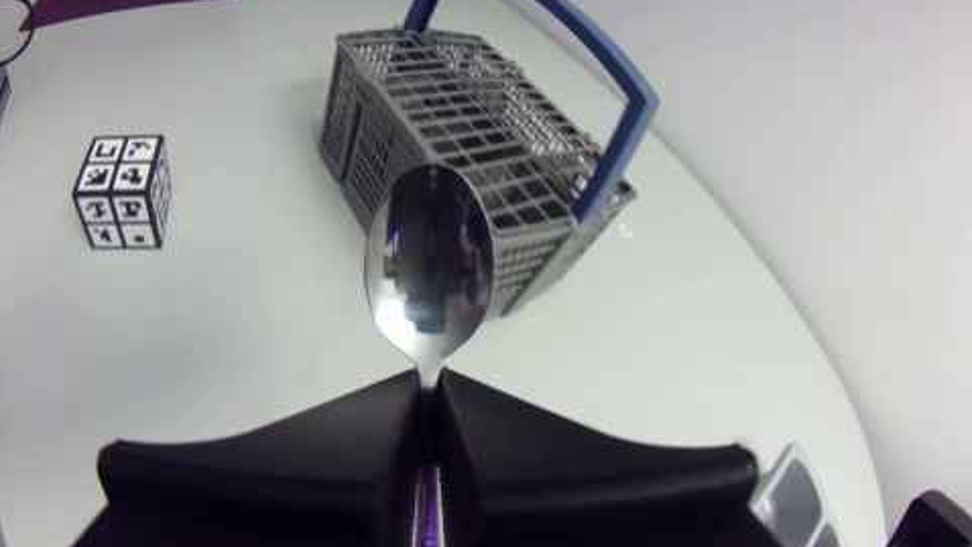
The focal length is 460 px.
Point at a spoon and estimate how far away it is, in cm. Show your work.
Pixel: (428, 257)
Endpoints: (367, 281), (493, 281)
Apparent span = 493 - 367 = 126 px
Real span ≈ 2.8 cm
Distance from the camera = focal length * real span / apparent span = 460 * 2.8 / 126 = 10.2 cm
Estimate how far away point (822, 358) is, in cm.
48.9
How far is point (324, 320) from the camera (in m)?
0.314
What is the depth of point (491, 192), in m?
0.260
